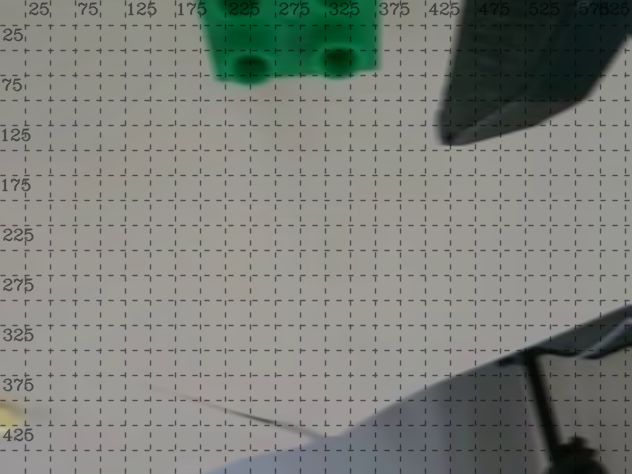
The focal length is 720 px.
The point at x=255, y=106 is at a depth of 19.4 cm.
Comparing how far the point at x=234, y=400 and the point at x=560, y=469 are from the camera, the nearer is the point at x=234, y=400.
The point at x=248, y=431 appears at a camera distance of 47.1 cm.
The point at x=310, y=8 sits 11.9 cm from the camera.
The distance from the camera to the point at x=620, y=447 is 92.8 cm.
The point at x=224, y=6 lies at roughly 11.5 cm from the camera.
